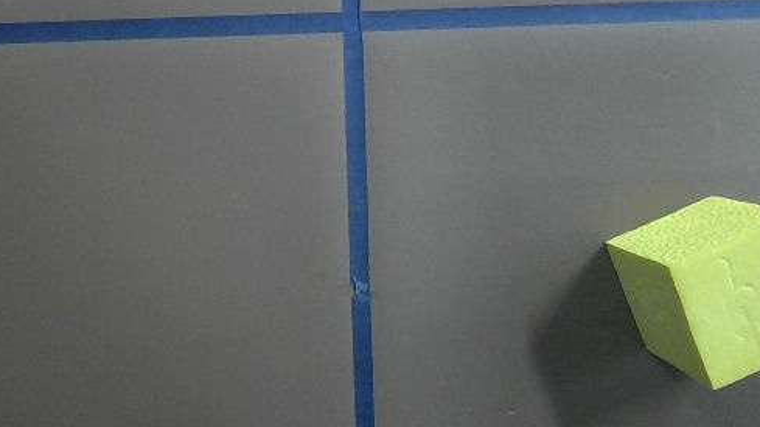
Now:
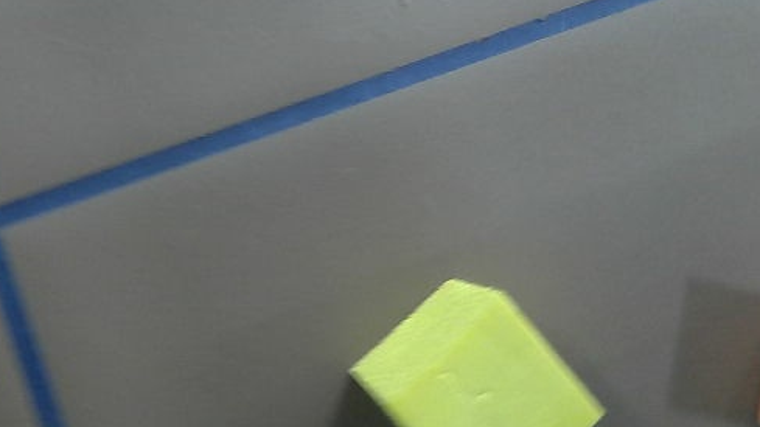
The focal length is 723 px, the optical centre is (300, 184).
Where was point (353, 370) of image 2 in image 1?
[609, 242]
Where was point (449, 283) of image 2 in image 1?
[713, 198]
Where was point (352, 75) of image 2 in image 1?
out of view
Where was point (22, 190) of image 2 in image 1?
[391, 4]
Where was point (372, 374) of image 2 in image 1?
[636, 247]
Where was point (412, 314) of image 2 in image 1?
[669, 214]
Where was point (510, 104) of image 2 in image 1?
out of view
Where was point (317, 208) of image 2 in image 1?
[623, 99]
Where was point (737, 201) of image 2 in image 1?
out of view
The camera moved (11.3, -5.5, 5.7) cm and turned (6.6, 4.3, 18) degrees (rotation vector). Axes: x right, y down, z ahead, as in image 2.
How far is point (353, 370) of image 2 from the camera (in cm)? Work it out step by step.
Match in image 1: (609, 242)
Lens distortion: small
With the camera's turn undone = (609, 242) rotated by (-6.6, -4.3, -18) degrees = (565, 234)
Disparity in x = 565 − 353 = 212 px
Pixels from centre = 565 − 300 = 265 px
Depth = (focal length × move right − pixels from centre × move ahead) ÷ disparity = (723 × 11.3 − 265 × 5.7) ÷ 212 = (8169.9 − 1510.5) ÷ 212 = 6659.4 ÷ 212 = 31.4 cm
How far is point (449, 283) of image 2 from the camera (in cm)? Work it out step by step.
Match in image 1: (713, 198)
Lens distortion: small
With the camera's turn undone = (713, 198) rotated by (-6.6, -4.3, -18) degrees = (642, 163)
Disparity in x = 642 − 449 = 193 px
Pixels from centre = 642 − 300 = 342 px
Depth = (focal length × move right − pixels from centre × move ahead) ÷ disparity = (723 × 11.3 − 342 × 5.7) ÷ 193 = (8169.9 − 1949.4) ÷ 193 = 6220.5 ÷ 193 = 32.2 cm
